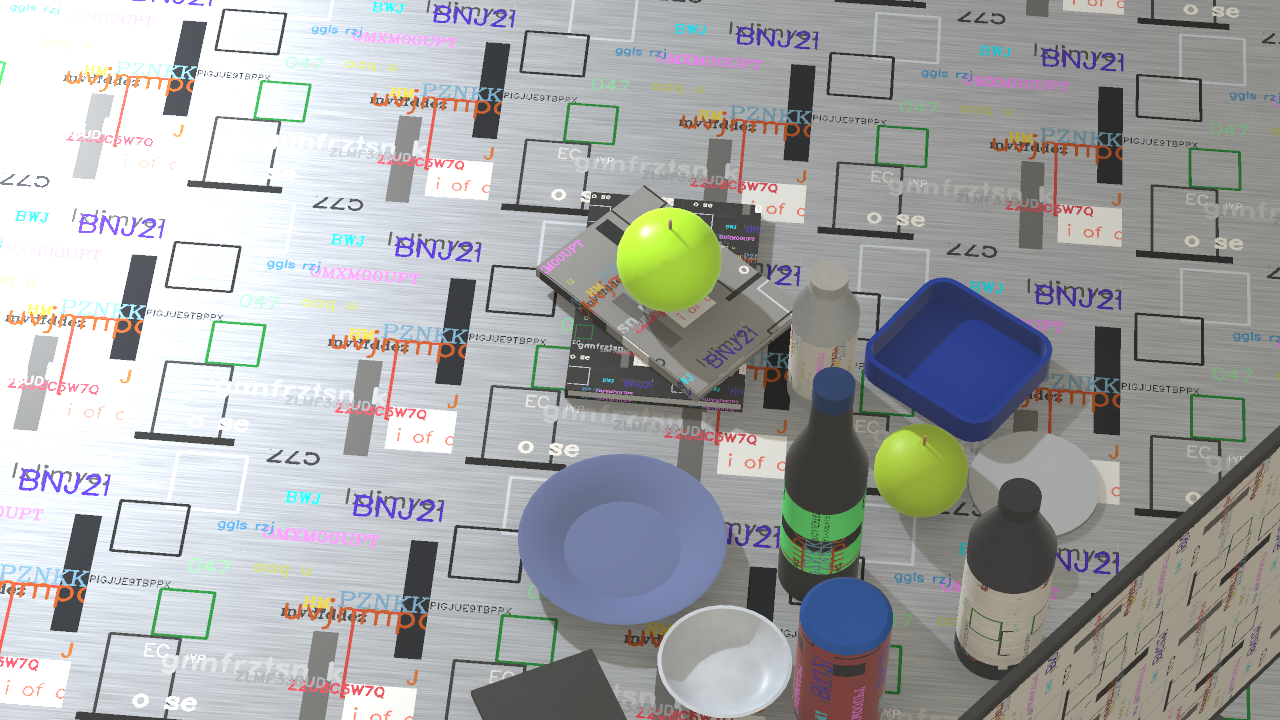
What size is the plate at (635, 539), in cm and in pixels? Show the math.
Physical span ≈ 15.5 cm
Opposite edges: (518, 539), (726, 539)
Span in the image = 726 − 518 = 208 px
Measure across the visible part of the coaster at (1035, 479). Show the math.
Physical span ≈ 9.9 cm
Opposite edges: (973, 461), (1098, 498)
Span in the image = √((1098 − 973)² + (498 − 461)²) = 130 px
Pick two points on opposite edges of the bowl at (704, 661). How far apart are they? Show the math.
Physical span ≈ 9.8 cm
Opposite edges: (657, 661), (791, 661)
Span in the image = 791 − 657 = 134 px
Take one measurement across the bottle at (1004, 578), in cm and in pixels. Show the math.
Physical span ≈ 6.2 cm
Opposite edges: (964, 572), (1050, 585)
Span in the image = √((1050 − 964)² + (585 − 572)²) = 87 px
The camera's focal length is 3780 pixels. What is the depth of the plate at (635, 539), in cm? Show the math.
Depth = focal length × physical span ÷ span in the image = 3780 × 15.5 ÷ 208 = 281.7 cm
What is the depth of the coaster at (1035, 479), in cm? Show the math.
Depth = focal length × physical span ÷ span in the image = 3780 × 9.9 ÷ 130 = 287.9 cm
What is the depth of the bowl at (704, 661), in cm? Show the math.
Depth = focal length × physical span ÷ span in the image = 3780 × 9.8 ÷ 134 = 276.4 cm
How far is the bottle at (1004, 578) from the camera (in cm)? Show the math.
Depth = focal length × physical span ÷ span in the image = 3780 × 6.2 ÷ 87 = 269.4 cm
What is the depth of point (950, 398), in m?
2.925
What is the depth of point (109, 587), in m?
2.809
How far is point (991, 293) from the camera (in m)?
2.993
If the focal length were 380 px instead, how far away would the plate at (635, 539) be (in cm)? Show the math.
Depth = focal length × physical span ÷ span in the image = 380 × 15.5 ÷ 208 = 28.3 cm
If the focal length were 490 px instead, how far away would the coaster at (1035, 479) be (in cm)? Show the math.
Depth = focal length × physical span ÷ span in the image = 490 × 9.9 ÷ 130 = 37.3 cm
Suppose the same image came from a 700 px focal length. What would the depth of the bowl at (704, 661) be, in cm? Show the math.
Depth = focal length × physical span ÷ span in the image = 700 × 9.8 ÷ 134 = 51.2 cm
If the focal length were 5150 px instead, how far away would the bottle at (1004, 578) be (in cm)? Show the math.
Depth = focal length × physical span ÷ span in the image = 5150 × 6.2 ÷ 87 = 367.0 cm
